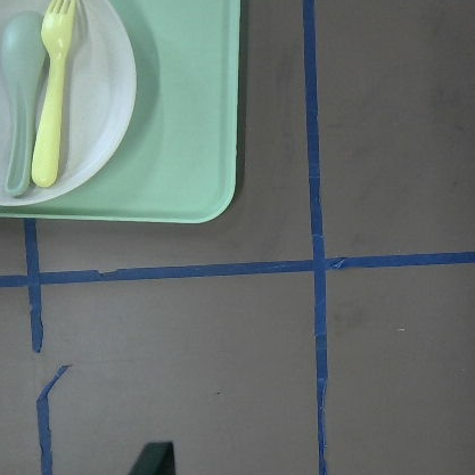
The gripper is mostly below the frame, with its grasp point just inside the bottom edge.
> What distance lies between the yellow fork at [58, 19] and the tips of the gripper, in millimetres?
412 millimetres.
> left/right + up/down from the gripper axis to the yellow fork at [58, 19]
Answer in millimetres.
201 millimetres to the left, 222 millimetres up.
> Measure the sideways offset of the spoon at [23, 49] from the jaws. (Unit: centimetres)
23.5 centimetres to the left.
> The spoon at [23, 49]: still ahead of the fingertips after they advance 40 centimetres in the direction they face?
No.
